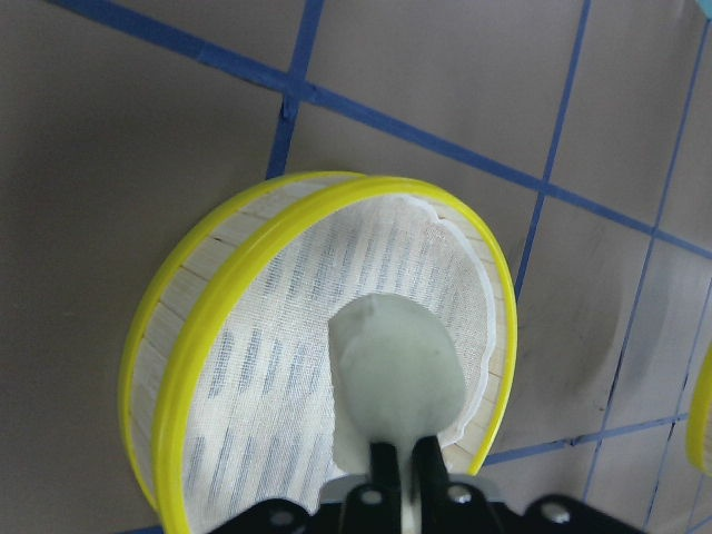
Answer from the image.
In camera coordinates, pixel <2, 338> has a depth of 20.4 centimeters.
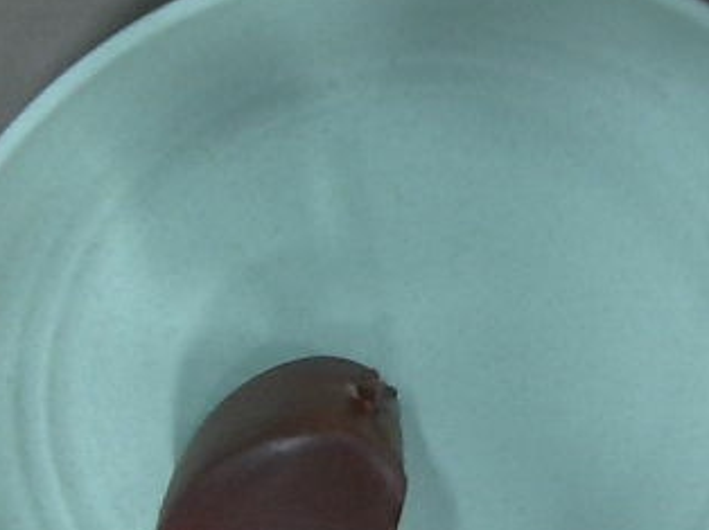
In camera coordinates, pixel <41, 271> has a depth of 20.3 centimeters.
